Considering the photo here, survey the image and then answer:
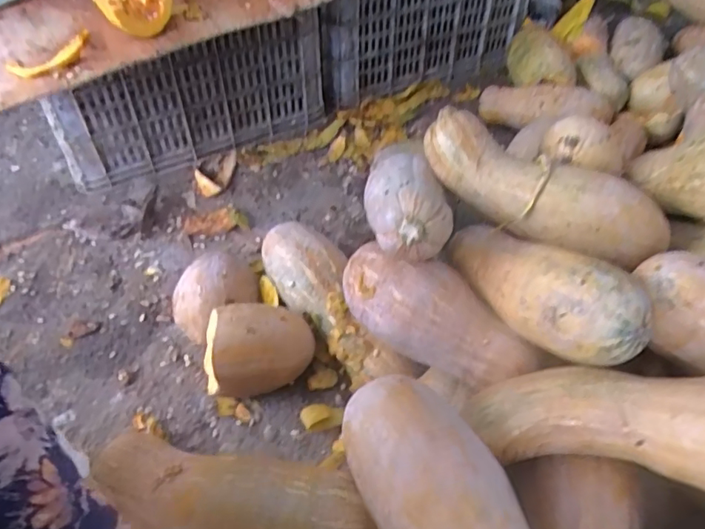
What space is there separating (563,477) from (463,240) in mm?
310

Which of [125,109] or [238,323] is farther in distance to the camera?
[125,109]

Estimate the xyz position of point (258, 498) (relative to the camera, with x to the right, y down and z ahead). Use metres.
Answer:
(-0.095, 0.239, 0.558)

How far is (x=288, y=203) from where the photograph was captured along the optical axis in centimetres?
105.3

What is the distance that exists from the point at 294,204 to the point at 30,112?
649 millimetres

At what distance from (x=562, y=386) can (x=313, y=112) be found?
80.1cm

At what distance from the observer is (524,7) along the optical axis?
1.249m

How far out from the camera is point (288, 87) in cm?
107.2

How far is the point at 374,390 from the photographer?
0.543 meters

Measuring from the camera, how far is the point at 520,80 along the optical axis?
114.3cm

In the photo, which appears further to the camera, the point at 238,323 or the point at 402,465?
the point at 238,323

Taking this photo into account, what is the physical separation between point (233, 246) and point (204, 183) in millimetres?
157

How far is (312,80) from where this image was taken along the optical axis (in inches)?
43.72

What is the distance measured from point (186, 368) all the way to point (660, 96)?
1.092 metres

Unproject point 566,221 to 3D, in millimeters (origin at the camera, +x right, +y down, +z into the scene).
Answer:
(266, -53, 682)

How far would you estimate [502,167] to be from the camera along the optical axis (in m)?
0.704

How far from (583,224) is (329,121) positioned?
2.100ft

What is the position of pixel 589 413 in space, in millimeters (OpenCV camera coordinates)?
(234, 147, 540)

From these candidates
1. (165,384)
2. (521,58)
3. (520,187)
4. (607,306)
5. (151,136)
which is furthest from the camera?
(521,58)

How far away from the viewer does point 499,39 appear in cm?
124.5

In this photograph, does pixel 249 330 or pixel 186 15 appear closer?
pixel 249 330

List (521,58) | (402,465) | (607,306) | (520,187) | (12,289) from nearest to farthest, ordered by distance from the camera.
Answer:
(402,465) → (607,306) → (520,187) → (12,289) → (521,58)

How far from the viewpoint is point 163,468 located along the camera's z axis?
61.5 centimetres
